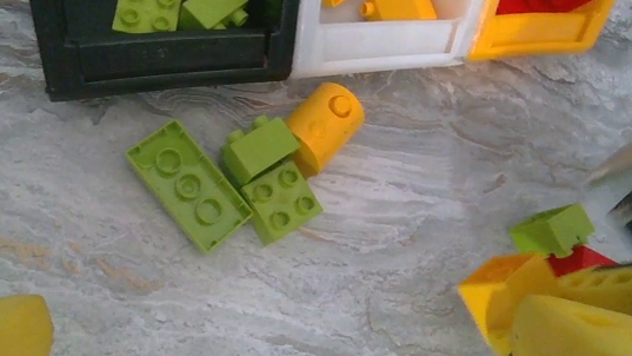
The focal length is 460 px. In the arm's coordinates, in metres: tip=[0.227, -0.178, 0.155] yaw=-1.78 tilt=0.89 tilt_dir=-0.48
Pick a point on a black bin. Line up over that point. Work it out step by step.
Black bin: pixel (174, 64)
Spot straight below the gripper: (185, 332)
Offset right in the picture ≈ -0.019 m
Offset up in the picture ≈ 0.121 m
Picture right, in the arm's axes = (cos(yaw), sin(yaw)) = (cos(-1.78), sin(-1.78)) = (-0.208, -0.978)
Picture up, in the arm's axes = (-sin(yaw), cos(yaw)) = (0.978, -0.208)
Move = offset right × picture right + offset up × picture up = -0.019 × (-0.208, -0.978) + 0.121 × (0.978, -0.208) = (0.122, -0.007) m
Target = tip + move = (0.227, -0.178) + (0.122, -0.007) = (0.349, -0.185) m
Length of the move = √(0.122² + (-0.007)²) = 0.122 m
Lined up to begin with (within 0.02 m)? 0.122 ≥ 0.02, so no
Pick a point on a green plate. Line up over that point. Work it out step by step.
Green plate: pixel (187, 185)
Spot straight below the gripper: (185, 332)
Offset right in the picture ≈ -0.006 m
Offset up in the picture ≈ 0.069 m
Picture right, in the arm's axes = (cos(yaw), sin(yaw)) = (cos(-1.78), sin(-1.78)) = (-0.208, -0.978)
Picture up, in the arm's axes = (-sin(yaw), cos(yaw)) = (0.978, -0.208)
Move = offset right × picture right + offset up × picture up = -0.006 × (-0.208, -0.978) + 0.069 × (0.978, -0.208) = (0.069, -0.008) m
Target = tip + move = (0.227, -0.178) + (0.069, -0.008) = (0.296, -0.186) m
Length of the move = √(0.069² + (-0.008)²) = 0.069 m
Lined up to begin with (within 0.02 m)? 0.069 ≥ 0.02, so no
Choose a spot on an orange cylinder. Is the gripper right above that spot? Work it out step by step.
Orange cylinder: pixel (325, 124)
Spot straight below the gripper: (185, 332)
Offset right in the picture ≈ 0.061 m
Offset up in the picture ≈ 0.103 m
Picture right, in the arm's axes = (cos(yaw), sin(yaw)) = (cos(-1.78), sin(-1.78)) = (-0.208, -0.978)
Picture up, in the arm's axes = (-sin(yaw), cos(yaw)) = (0.978, -0.208)
Move = offset right × picture right + offset up × picture up = 0.061 × (-0.208, -0.978) + 0.103 × (0.978, -0.208) = (0.088, -0.081) m
Target = tip + move = (0.227, -0.178) + (0.088, -0.081) = (0.315, -0.259) m
Length of the move = √(0.088² + (-0.081)²) = 0.120 m
Lined up (within 0.02 m)? 0.120 ≥ 0.02, so no
